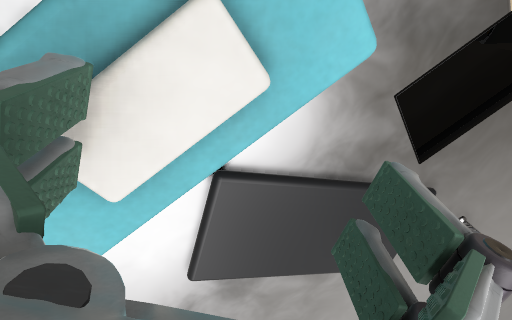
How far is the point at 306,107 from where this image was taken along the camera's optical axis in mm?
283

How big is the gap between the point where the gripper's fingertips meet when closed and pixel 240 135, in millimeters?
48

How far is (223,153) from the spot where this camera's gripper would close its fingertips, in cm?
4.9

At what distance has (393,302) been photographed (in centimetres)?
10.4

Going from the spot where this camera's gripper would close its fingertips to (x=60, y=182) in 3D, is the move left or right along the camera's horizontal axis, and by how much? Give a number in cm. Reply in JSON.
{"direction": "left", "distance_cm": 5.7}

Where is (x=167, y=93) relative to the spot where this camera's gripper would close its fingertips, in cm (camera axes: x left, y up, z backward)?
(2.8, 3.3, -0.8)

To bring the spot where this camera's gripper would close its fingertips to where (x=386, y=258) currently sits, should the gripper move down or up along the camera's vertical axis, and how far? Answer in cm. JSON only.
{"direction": "down", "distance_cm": 3.2}

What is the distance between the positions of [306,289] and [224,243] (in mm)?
178

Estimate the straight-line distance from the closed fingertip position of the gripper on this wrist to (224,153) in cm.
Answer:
4.9

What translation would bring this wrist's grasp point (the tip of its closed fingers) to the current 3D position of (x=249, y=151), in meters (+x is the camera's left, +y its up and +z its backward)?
(-0.004, 0.013, -0.161)

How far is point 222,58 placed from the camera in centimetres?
13.5

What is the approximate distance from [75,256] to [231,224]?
0.909 feet

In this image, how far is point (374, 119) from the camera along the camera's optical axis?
0.313 metres

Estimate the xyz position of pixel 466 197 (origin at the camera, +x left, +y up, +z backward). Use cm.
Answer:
(-28.3, -5.0, -43.3)

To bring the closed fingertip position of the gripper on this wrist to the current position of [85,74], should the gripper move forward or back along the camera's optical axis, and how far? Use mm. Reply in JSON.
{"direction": "back", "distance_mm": 25}

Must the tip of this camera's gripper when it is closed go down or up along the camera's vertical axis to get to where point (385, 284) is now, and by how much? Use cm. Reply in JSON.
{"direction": "down", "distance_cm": 3.7}

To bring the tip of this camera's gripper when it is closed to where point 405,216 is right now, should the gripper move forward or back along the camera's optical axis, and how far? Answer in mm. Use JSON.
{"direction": "back", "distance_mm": 20}

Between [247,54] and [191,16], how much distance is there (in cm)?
2.7

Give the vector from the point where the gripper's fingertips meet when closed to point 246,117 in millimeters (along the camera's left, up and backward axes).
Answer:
(-5, 27, -39)

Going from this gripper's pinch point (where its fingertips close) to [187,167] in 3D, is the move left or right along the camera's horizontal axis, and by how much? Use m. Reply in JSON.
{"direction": "left", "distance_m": 0.027}
